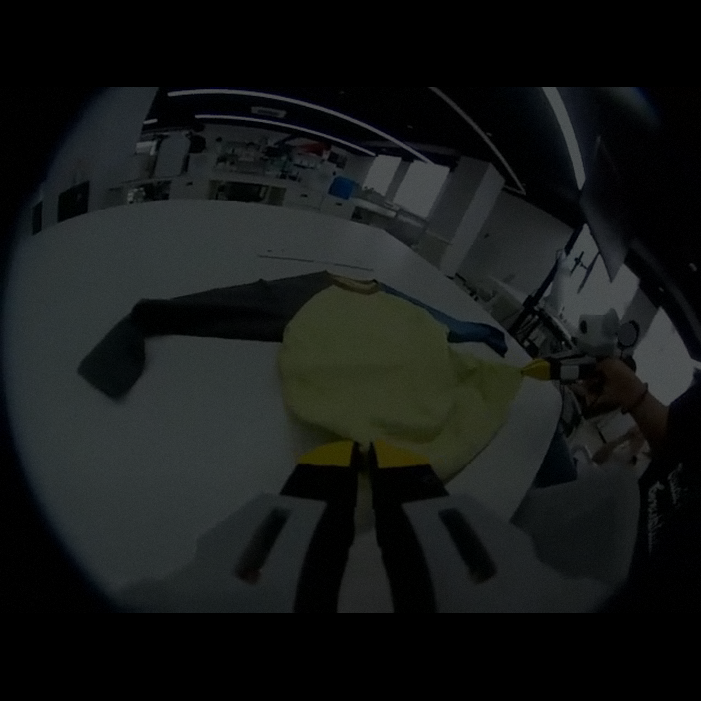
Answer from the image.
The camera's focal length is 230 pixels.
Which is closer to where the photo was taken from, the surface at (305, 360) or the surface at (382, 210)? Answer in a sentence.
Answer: The nearer one is the surface at (305, 360).
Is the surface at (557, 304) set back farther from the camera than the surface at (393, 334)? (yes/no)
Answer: yes
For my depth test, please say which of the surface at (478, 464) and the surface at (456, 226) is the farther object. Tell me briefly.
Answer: The surface at (456, 226), by depth.
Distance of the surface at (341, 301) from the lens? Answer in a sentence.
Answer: I'd say 378 millimeters.
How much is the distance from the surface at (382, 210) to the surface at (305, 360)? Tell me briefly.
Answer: About 3191 millimeters.
